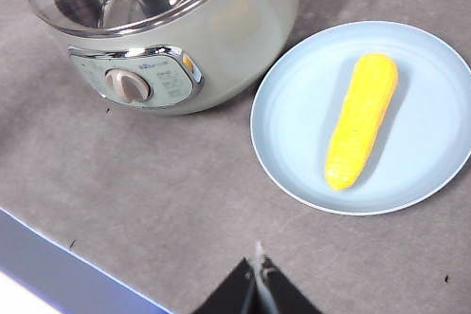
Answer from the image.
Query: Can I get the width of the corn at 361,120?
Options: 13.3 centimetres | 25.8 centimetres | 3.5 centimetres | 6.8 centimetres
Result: 3.5 centimetres
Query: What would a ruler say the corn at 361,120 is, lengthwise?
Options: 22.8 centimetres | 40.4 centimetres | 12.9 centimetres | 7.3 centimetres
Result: 12.9 centimetres
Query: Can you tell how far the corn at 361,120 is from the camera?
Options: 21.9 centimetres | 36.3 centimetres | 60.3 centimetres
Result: 36.3 centimetres
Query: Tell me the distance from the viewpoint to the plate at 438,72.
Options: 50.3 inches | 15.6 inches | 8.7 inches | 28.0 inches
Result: 15.6 inches
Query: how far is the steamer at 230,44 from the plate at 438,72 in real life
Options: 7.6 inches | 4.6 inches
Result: 7.6 inches
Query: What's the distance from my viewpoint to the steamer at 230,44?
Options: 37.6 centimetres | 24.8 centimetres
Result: 37.6 centimetres
